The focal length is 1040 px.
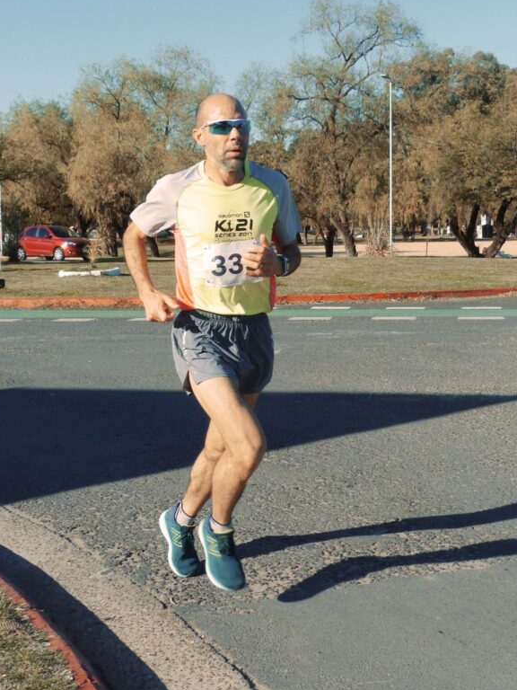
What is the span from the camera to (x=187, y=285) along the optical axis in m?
4.24

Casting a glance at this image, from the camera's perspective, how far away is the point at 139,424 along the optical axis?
25.8ft

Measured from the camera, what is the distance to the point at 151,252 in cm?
4509

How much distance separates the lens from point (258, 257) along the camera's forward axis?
159 inches

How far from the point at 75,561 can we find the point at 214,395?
4.02 feet

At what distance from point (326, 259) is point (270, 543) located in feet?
91.8

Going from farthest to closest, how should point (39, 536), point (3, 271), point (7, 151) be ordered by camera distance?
point (7, 151), point (3, 271), point (39, 536)

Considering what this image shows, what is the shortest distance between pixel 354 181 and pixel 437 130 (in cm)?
511

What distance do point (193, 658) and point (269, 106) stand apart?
47469 millimetres

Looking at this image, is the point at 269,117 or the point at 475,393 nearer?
the point at 475,393

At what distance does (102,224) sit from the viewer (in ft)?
161

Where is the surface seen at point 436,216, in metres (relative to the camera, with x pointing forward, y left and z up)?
(54.55, -9.40, 6.74)

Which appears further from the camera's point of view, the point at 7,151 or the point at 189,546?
the point at 7,151

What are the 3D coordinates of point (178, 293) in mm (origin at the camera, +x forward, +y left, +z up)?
(4304, 331, 213)

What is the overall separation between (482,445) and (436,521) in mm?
1873

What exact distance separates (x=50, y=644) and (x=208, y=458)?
1.11m

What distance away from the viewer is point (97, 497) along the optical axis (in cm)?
588

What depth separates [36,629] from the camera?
12.2ft

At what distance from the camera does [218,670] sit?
359 cm

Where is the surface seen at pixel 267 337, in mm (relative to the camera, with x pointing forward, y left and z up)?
(4368, -36, 32)

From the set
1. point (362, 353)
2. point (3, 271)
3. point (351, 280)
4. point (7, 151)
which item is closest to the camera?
point (362, 353)

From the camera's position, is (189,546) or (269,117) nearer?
(189,546)

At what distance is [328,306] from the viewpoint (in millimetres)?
18633
